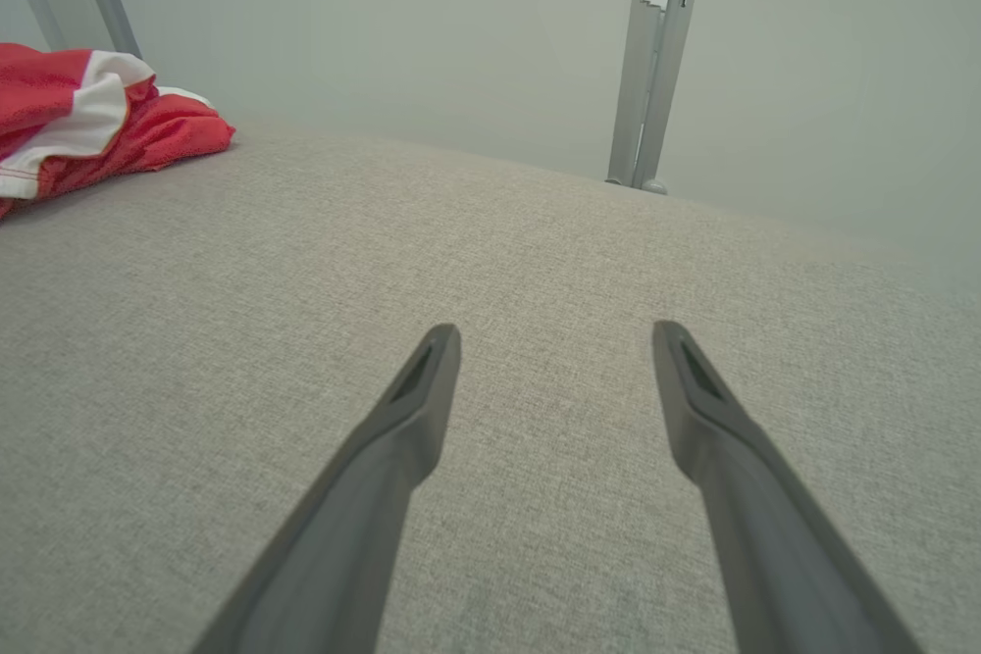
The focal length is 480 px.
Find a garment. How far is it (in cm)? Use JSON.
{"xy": [33, 123], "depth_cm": 29.5}
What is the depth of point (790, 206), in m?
0.623
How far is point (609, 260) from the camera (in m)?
0.297
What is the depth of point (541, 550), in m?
0.165
